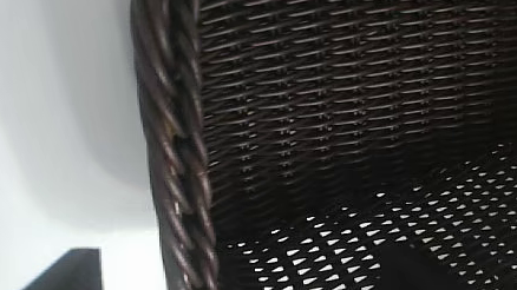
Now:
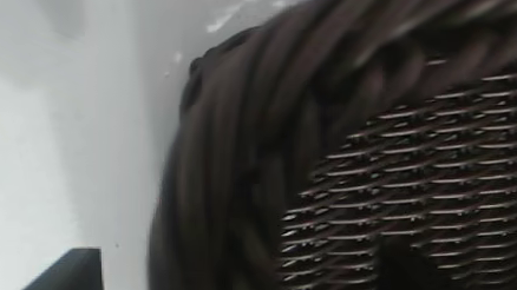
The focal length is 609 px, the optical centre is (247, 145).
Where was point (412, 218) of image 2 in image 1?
[319, 94]
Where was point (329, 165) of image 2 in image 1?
[252, 53]
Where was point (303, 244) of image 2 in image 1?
[238, 114]
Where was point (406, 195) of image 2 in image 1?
[312, 76]
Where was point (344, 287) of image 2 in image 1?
[271, 148]
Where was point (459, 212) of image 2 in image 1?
[354, 89]
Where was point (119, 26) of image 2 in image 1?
out of view
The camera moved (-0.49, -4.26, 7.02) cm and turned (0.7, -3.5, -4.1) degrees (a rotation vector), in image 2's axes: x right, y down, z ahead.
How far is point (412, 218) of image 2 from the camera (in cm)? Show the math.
Match in image 1: (319, 94)
Lens distortion: small
With the camera's turn undone = (319, 94) rotated by (-0.7, 3.5, 4.1) degrees = (360, 108)
Parallax in y = 108 − 218 = -110 px
Pixels from centre = 108 − 145 = -37 px
Depth = (focal length × move down − pixels from centre × move ahead) ÷ parallax = (609 × (-4.26) − (-37) × 7.02) ÷ (-110) = (-2594.34 − (-259.74)) ÷ (-110) = -2334.6 ÷ (-110) = 21.2 cm
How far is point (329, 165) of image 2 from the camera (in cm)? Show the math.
Match in image 1: (252, 53)
Lens distortion: small
With the camera's turn undone = (252, 53) rotated by (-0.7, 3.5, 4.1) degrees = (296, 62)
Parallax in y = 62 − 165 = -103 px
Pixels from centre = 62 − 145 = -83 px
Depth = (focal length × move down − pixels from centre × move ahead) ÷ parallax = (609 × (-4.26) − (-83) × 7.02) ÷ (-103) = (-2594.34 − (-582.66)) ÷ (-103) = -2011.68 ÷ (-103) = 19.5 cm
